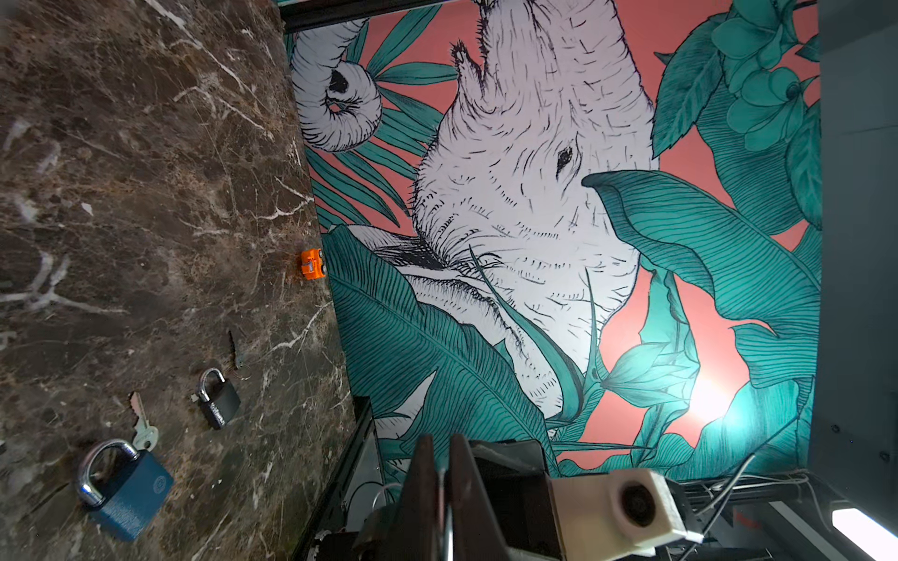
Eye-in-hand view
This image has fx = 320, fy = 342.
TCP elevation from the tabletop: 231mm.
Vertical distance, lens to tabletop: 246mm.
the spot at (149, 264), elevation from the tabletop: 0mm.
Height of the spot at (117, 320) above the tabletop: 0mm.
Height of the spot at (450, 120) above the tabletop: 260mm.
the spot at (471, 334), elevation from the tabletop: 246mm.
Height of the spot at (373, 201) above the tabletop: 83mm.
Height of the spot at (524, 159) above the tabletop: 393mm.
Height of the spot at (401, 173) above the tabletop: 149mm.
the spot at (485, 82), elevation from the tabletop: 336mm.
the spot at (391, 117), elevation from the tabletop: 145mm.
